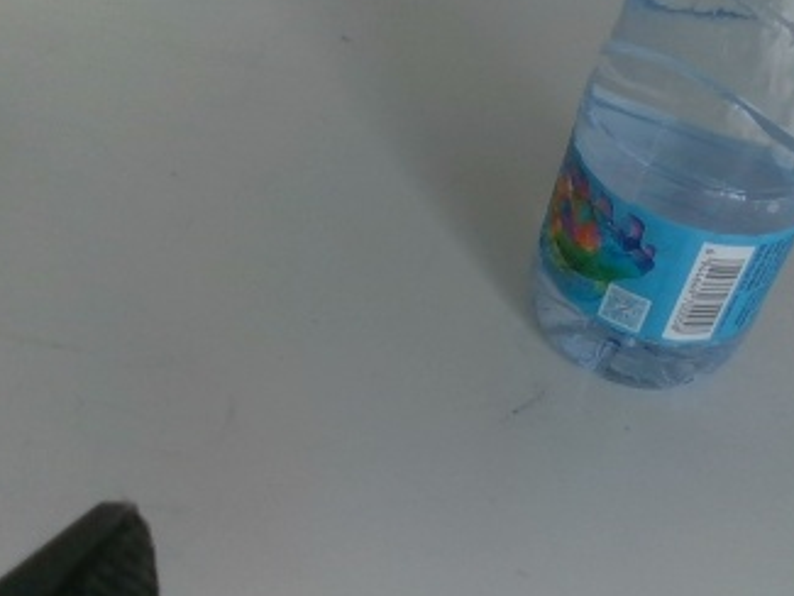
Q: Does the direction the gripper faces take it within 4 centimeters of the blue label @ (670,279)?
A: no
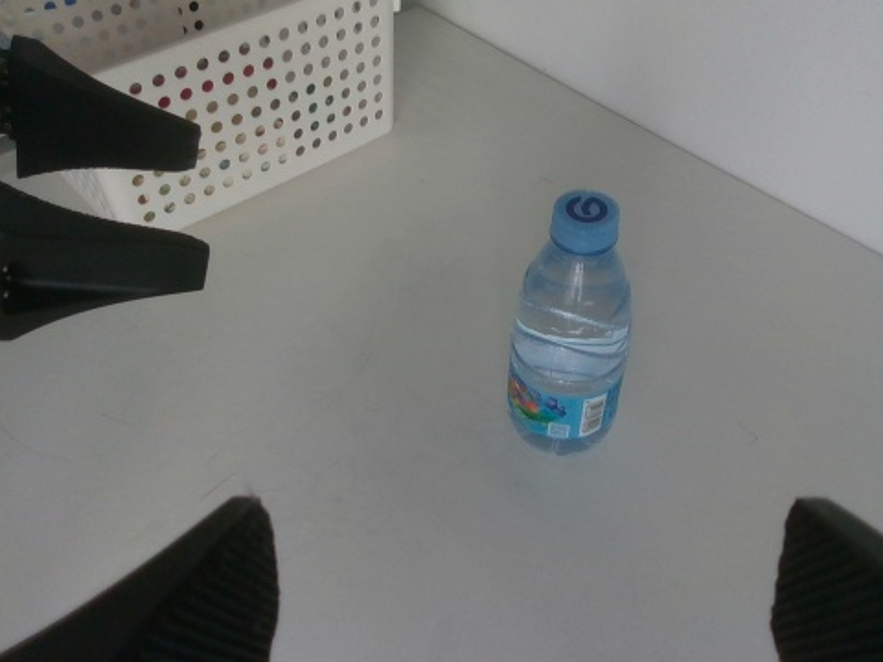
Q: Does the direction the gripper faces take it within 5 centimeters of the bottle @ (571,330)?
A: no
